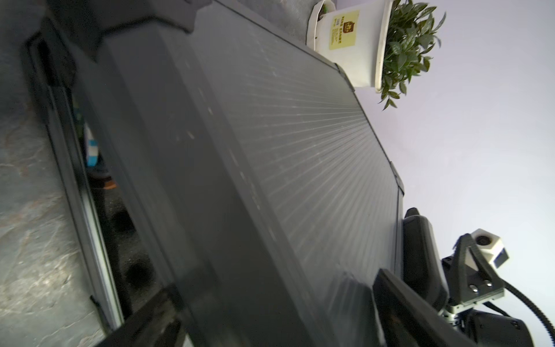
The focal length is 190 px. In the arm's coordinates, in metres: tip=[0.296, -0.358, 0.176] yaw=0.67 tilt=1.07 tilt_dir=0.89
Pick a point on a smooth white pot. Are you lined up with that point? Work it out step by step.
Smooth white pot: pixel (357, 53)
Where the gripper would land if it went straight down: (280, 280)
Gap right in the picture ≈ 0.355 m
Gap up in the picture ≈ 0.171 m
Picture right, in the arm's axes = (cos(yaw), sin(yaw)) = (cos(0.67), sin(0.67)) = (0.784, 0.621)
Picture up, in the arm's axes = (-sin(yaw), cos(yaw)) = (-0.621, 0.784)
Move = gap right × picture right + gap up × picture up = 0.355 × (0.784, 0.621) + 0.171 × (-0.621, 0.784) = (0.172, 0.355) m
Goal = tip + move = (0.296, -0.358) + (0.172, 0.355) = (0.468, -0.003) m
Distance to move = √(0.172² + 0.355²) = 0.394 m
Lined up (within 0.02 m)? 0.394 ≥ 0.02, so no
